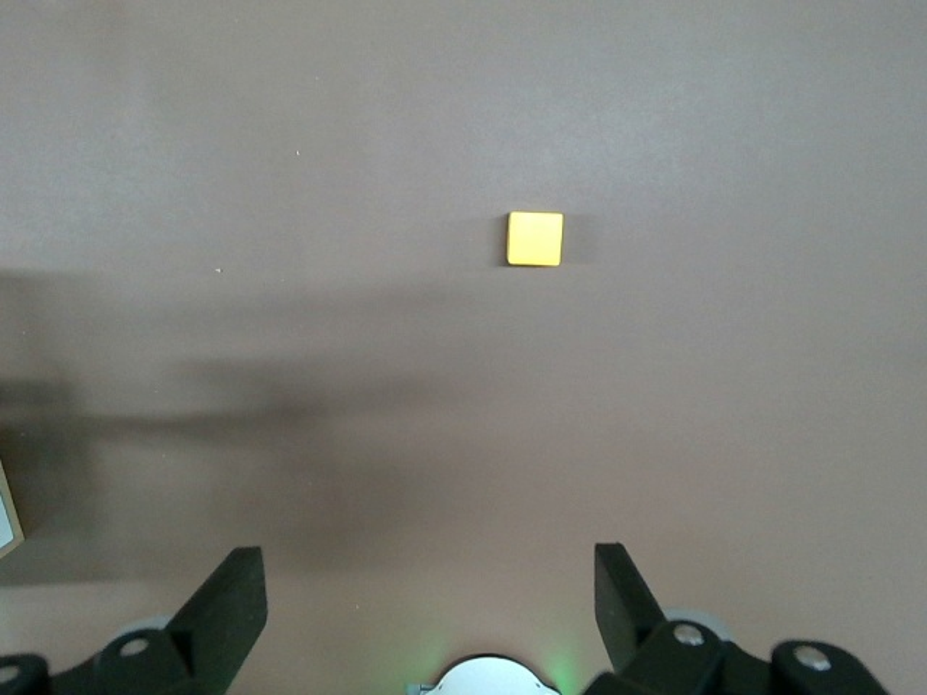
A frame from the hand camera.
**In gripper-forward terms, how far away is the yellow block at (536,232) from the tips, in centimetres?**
39.9 cm

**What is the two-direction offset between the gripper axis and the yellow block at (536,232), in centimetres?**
8.2 cm to the right, then 12.9 cm up

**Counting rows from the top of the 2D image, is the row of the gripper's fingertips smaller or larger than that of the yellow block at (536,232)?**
larger

